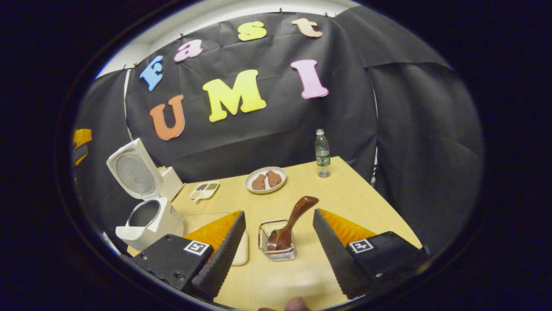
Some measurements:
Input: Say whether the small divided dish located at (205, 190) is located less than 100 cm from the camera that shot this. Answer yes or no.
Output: Yes
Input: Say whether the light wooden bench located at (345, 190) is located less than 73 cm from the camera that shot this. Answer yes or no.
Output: Yes
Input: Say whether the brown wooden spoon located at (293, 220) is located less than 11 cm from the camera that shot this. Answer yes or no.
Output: No
